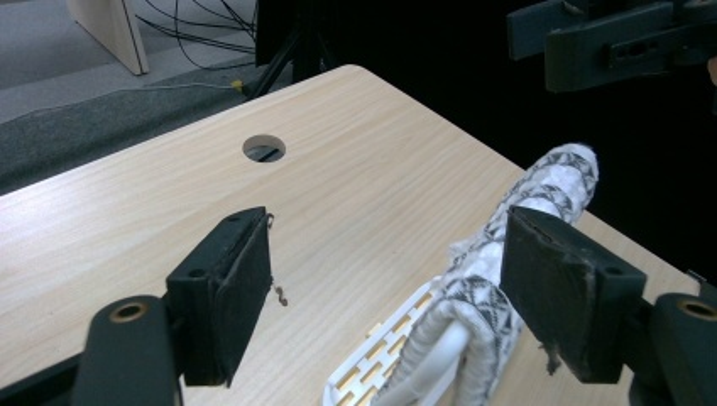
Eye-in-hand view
> Which is at a greater distance from the camera, the point at (340, 332) or the point at (19, 136)?
The farther one is the point at (19, 136).
> which one is more distant the point at (359, 104) or the point at (440, 357)
The point at (359, 104) is further away.
> What is the distance between the camera and the point at (565, 200)?
Somewhere near 0.161 metres.
> what is distance of the point at (193, 362) to the camera
It's roughly 0.064 metres from the lens.
